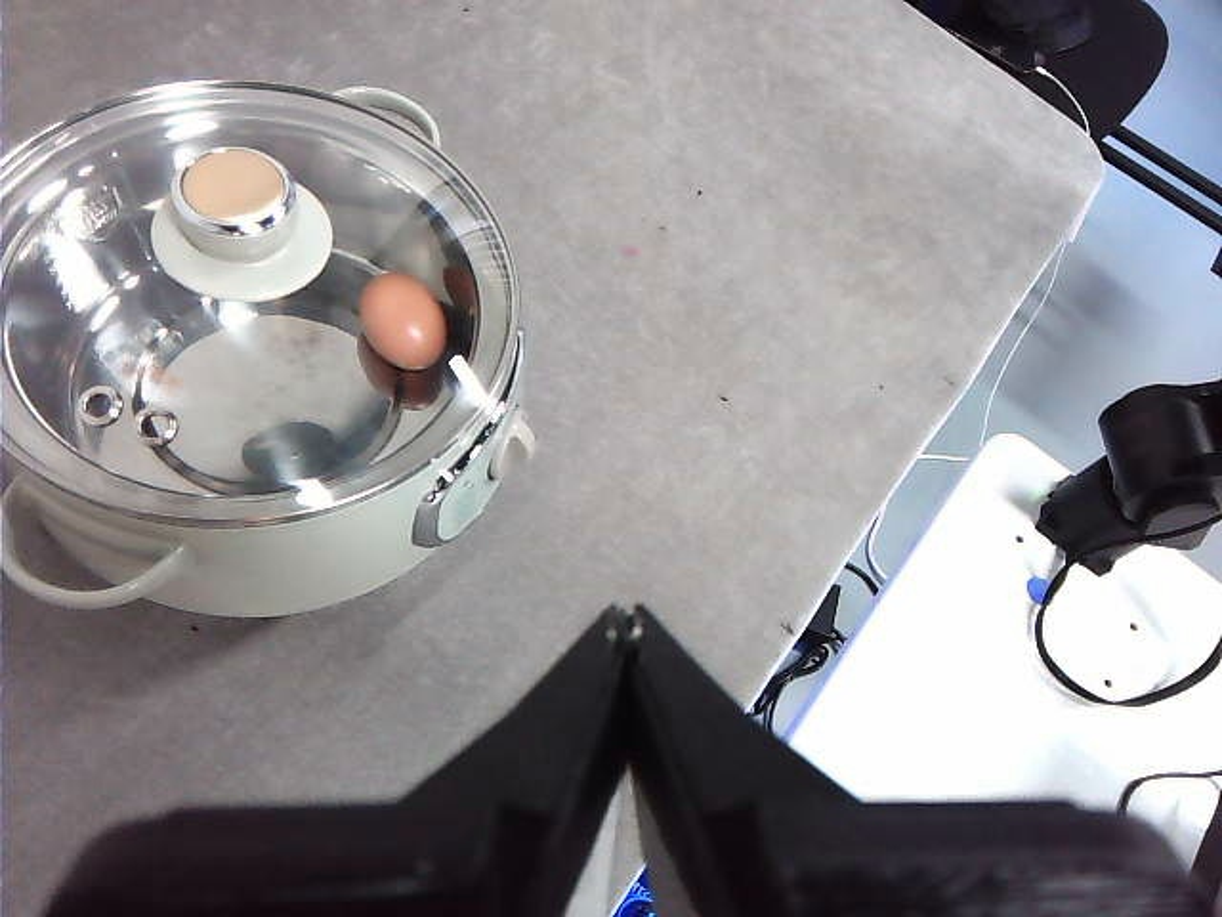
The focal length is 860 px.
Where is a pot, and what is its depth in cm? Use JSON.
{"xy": [289, 556], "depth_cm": 36.0}
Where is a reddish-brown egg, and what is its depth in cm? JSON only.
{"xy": [401, 319], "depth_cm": 45.3}
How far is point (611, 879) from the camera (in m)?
0.432
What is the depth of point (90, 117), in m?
0.397
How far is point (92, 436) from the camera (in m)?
0.404
